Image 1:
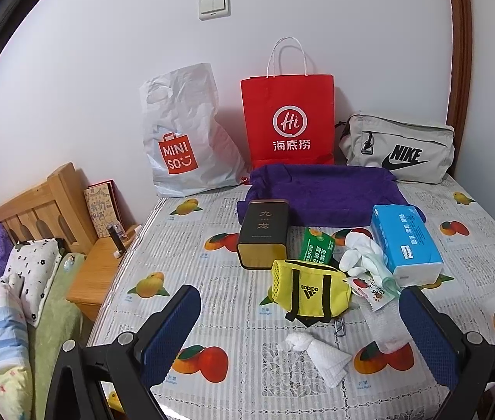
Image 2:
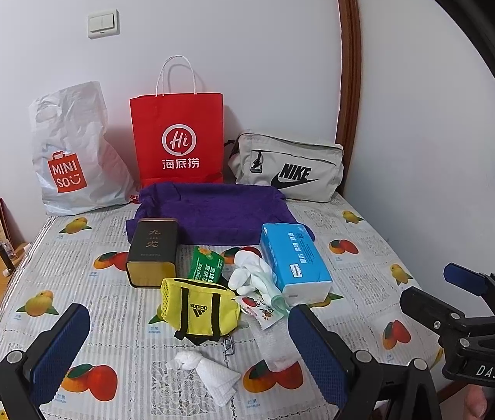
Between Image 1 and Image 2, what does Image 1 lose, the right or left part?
Right
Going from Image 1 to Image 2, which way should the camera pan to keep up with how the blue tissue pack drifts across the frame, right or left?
Left
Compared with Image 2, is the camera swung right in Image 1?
No
